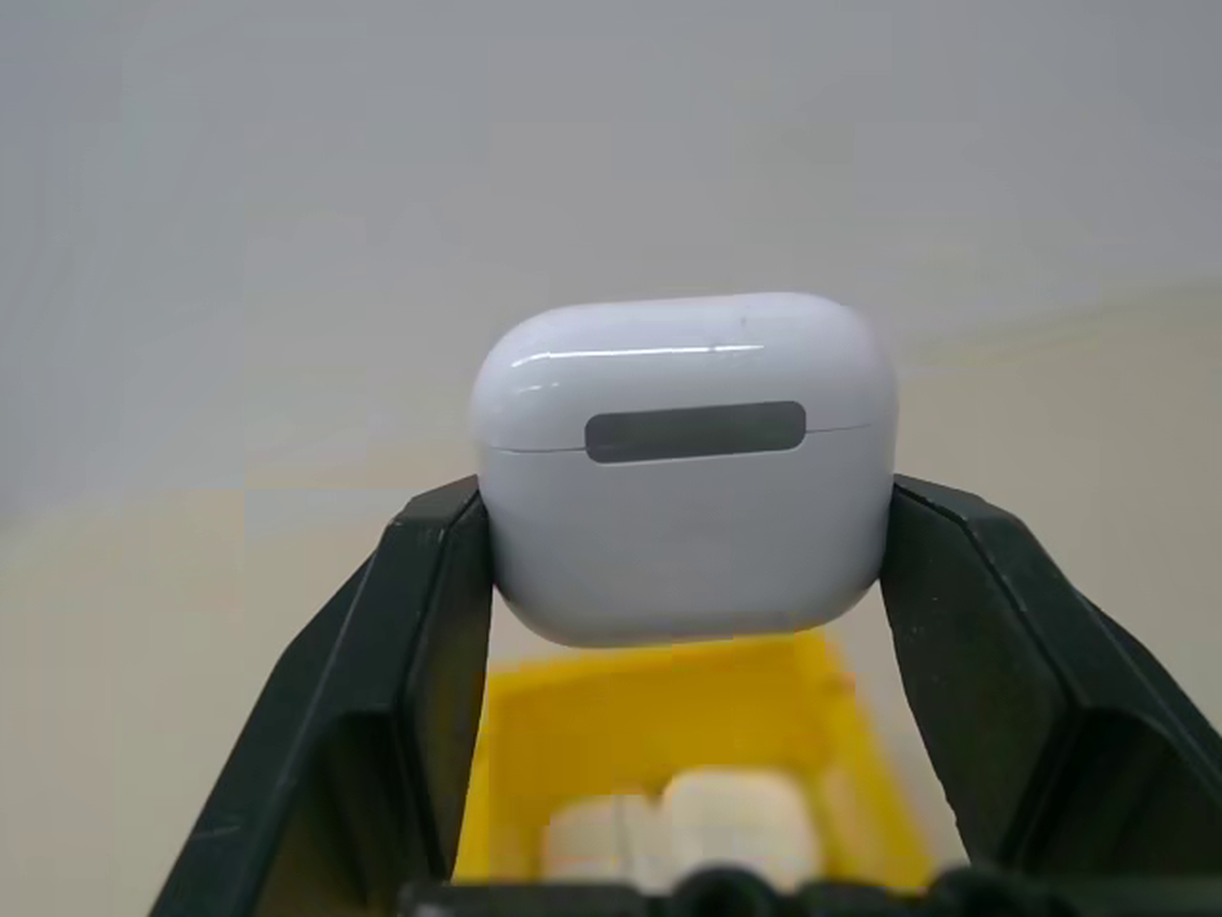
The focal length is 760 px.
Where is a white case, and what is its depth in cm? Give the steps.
Pixel: (690, 453)
Endpoints: (479, 484), (892, 454)
Apparent size = sqrt((892 - 479)^2 + (484 - 454)^2) = 414 px
Physical size ≈ 4.8 cm
Depth = focal length * physical size / apparent size = 760 * 4.8 / 414 = 8.8 cm
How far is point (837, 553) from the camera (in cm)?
8.8
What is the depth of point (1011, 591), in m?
0.07
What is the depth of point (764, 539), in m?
0.09
